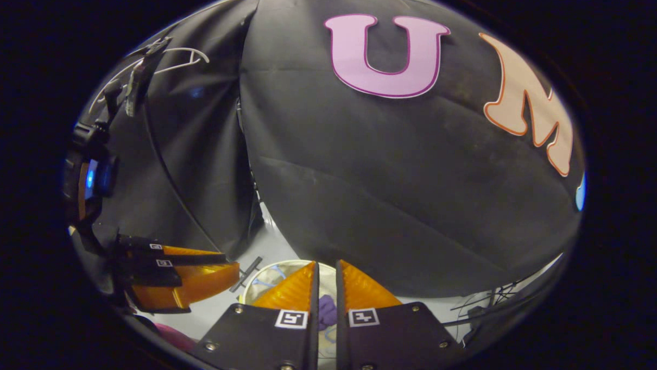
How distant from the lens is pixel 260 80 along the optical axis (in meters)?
0.441

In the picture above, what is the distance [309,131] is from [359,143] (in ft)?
0.500

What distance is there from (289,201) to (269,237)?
0.475 m

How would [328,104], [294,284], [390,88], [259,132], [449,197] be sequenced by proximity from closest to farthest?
1. [294,284]
2. [390,88]
3. [449,197]
4. [328,104]
5. [259,132]

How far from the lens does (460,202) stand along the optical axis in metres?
0.329

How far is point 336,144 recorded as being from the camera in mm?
447

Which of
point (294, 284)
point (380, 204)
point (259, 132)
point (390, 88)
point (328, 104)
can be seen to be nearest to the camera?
point (294, 284)

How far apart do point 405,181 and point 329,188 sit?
233 mm

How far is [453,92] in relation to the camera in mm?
224

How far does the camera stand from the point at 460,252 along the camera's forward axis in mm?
374

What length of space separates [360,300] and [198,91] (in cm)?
66.7

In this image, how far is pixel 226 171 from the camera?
2.004 feet

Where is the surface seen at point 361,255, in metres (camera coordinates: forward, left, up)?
(0.609, -0.130, -0.307)

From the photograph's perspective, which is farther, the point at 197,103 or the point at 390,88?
the point at 197,103

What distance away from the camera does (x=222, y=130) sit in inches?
20.58

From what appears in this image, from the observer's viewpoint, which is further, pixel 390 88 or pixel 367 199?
pixel 367 199

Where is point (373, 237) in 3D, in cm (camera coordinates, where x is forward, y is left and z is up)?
(53.3, -15.0, -19.3)

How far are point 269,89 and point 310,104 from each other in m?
0.173

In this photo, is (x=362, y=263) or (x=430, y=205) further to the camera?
(x=362, y=263)

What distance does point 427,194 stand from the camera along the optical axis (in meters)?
0.374

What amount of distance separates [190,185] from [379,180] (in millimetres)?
625

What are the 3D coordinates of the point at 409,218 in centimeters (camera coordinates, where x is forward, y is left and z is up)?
(43.5, -22.3, -10.3)

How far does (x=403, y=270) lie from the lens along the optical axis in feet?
1.738
